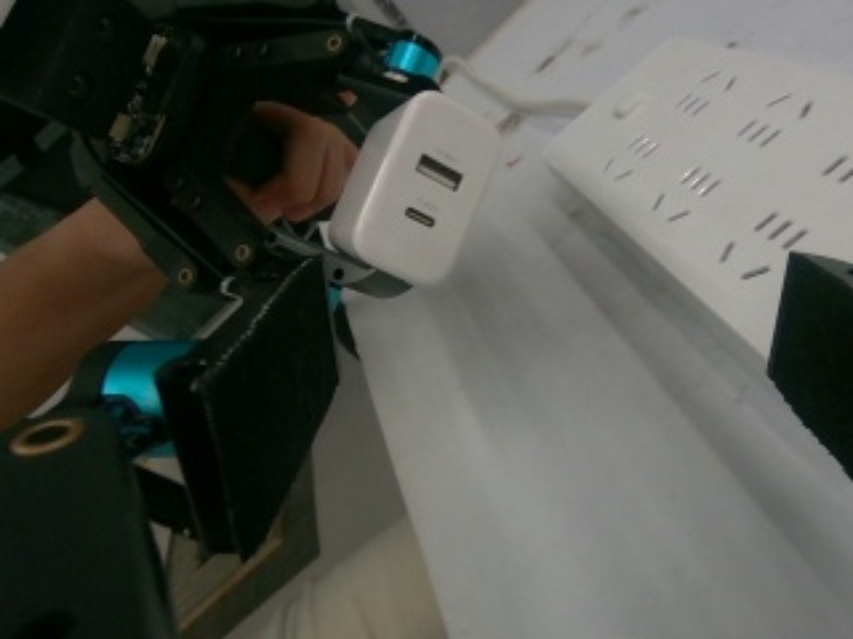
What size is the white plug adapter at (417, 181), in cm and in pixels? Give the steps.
Actual size ≈ 4.8 cm
Edge pixels: (381, 267), (452, 101)
Size in pixels = √((452 - 381)² + (267 - 101)²) = 181 px
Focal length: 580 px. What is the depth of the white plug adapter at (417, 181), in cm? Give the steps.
Distance from the camera = focal length × actual size / size in pixels = 580 × 4.8 / 181 = 15.4 cm
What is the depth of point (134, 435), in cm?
7.2
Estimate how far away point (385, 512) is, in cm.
126.8
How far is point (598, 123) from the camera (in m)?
0.268
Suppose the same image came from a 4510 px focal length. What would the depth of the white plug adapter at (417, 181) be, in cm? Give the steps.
Distance from the camera = focal length × actual size / size in pixels = 4510 × 4.8 / 181 = 119.6 cm
